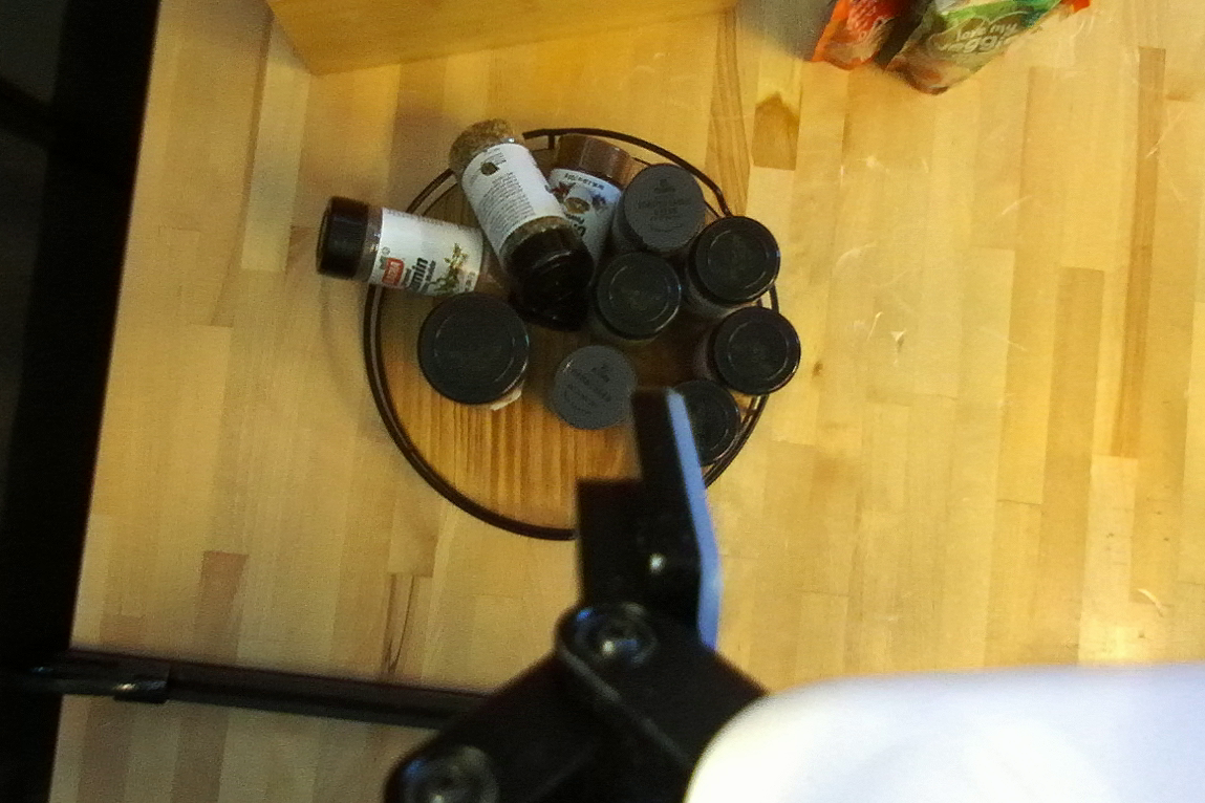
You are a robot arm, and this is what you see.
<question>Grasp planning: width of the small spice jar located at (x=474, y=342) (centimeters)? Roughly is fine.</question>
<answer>5 cm.</answer>
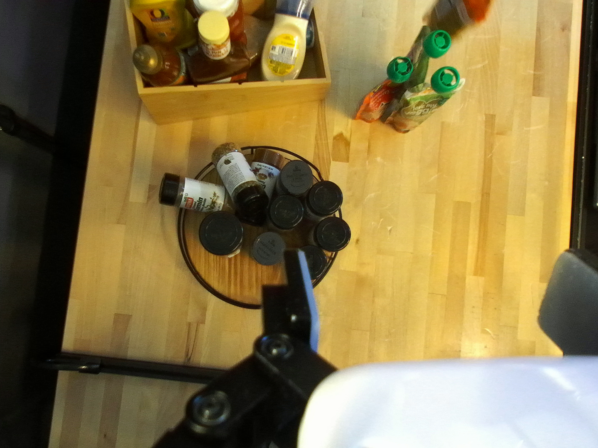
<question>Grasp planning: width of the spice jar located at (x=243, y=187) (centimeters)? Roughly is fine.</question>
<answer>4 cm.</answer>
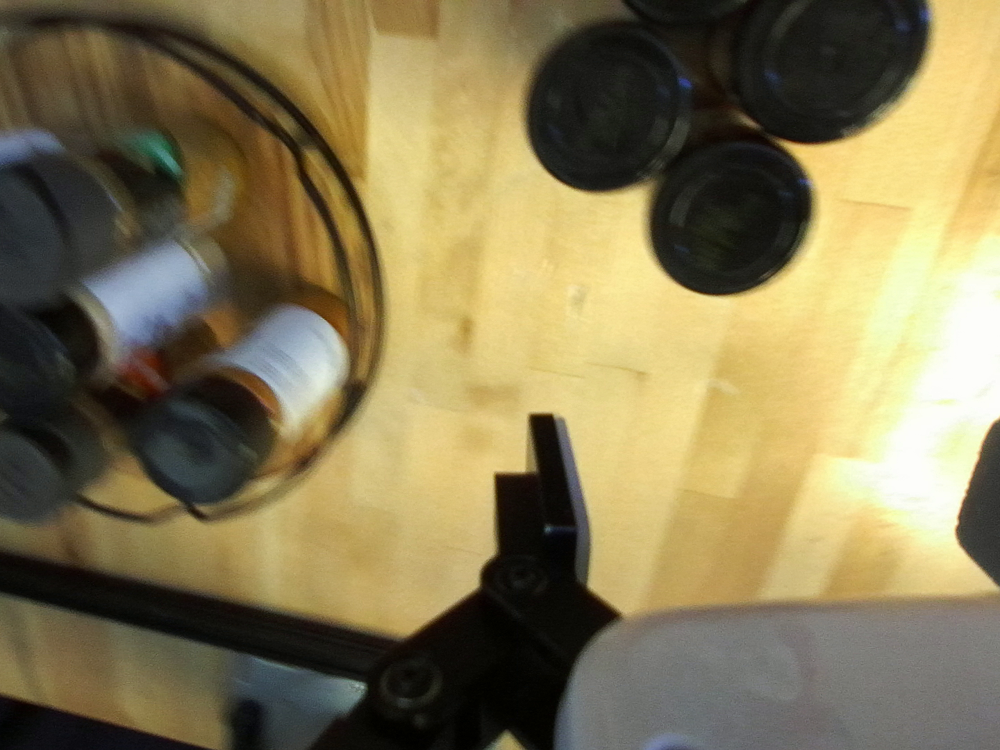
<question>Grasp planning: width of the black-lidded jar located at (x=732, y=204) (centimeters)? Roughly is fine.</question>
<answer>4 cm.</answer>
